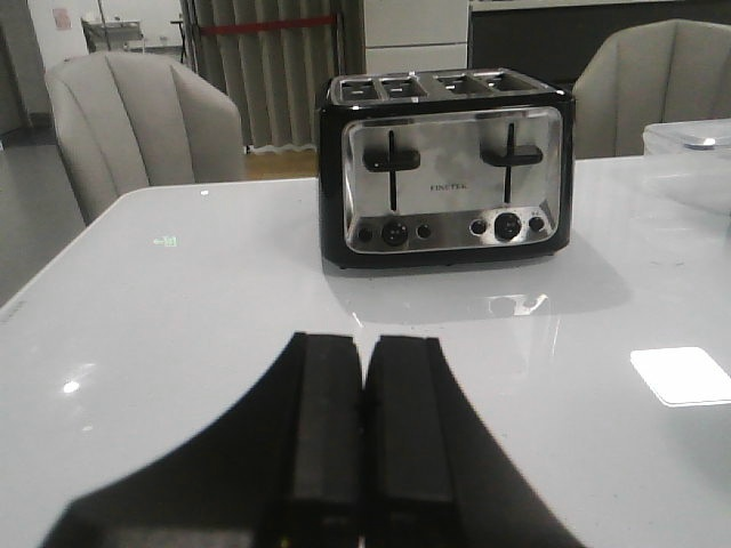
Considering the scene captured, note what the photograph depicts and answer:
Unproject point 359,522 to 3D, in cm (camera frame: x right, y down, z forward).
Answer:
(-0.1, 3.5, 7.2)

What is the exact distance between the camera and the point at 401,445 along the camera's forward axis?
0.08 meters

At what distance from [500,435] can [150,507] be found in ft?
1.11

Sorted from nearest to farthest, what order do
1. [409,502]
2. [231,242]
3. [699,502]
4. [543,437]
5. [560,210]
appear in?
[409,502]
[699,502]
[543,437]
[560,210]
[231,242]

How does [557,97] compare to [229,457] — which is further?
[557,97]

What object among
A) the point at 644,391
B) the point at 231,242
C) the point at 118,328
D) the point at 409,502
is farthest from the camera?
the point at 231,242

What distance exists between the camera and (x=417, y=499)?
0.07 meters

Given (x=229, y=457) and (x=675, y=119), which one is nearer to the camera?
(x=229, y=457)

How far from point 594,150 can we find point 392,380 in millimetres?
1720

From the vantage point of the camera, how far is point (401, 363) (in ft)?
0.34

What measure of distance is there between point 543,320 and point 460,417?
1.404ft

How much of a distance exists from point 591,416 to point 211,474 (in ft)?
1.19

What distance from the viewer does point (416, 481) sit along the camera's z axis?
2.93 inches

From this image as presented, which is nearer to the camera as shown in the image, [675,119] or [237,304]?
[237,304]

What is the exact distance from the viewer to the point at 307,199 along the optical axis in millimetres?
828

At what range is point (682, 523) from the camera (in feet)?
0.99

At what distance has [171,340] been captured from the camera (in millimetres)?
492

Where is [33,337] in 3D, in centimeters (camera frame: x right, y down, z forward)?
(-30.0, 8.0, 50.9)

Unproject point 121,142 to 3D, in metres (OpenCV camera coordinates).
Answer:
(-0.654, -0.284, 1.506)

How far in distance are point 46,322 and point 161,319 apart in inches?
4.33

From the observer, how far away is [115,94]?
4.920ft

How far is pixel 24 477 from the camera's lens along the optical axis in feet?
1.16

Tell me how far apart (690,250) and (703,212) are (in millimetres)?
126
